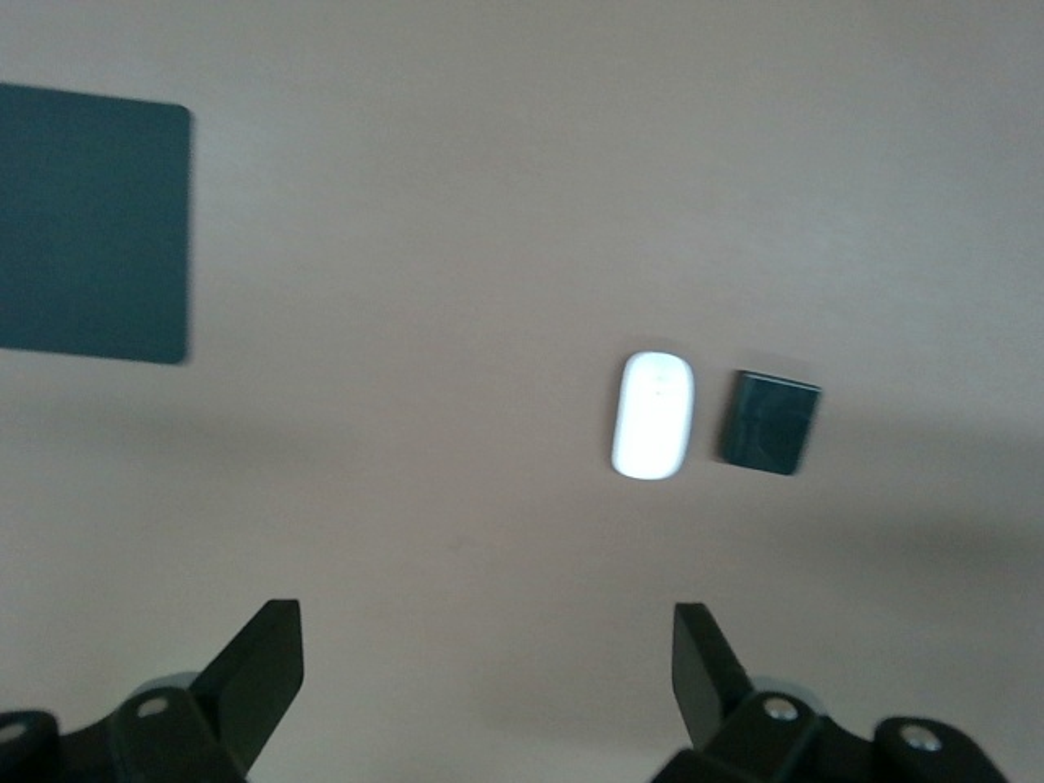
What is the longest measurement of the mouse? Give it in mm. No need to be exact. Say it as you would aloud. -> One hundred fourteen millimetres
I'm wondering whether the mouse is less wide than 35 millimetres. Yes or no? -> No
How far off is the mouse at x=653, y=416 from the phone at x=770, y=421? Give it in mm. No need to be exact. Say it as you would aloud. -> One hundred eleven millimetres
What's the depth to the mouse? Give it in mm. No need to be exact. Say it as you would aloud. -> Five hundred forty-three millimetres
